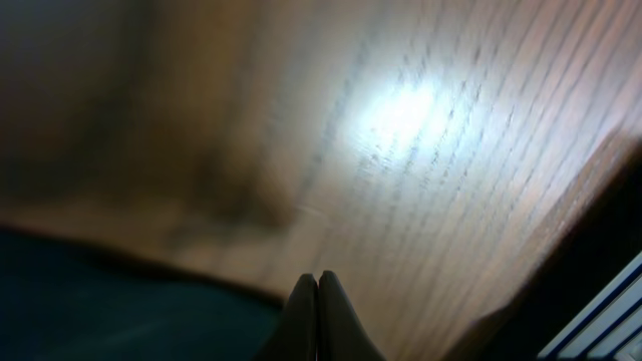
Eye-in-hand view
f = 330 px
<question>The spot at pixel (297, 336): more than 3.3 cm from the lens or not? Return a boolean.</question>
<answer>true</answer>
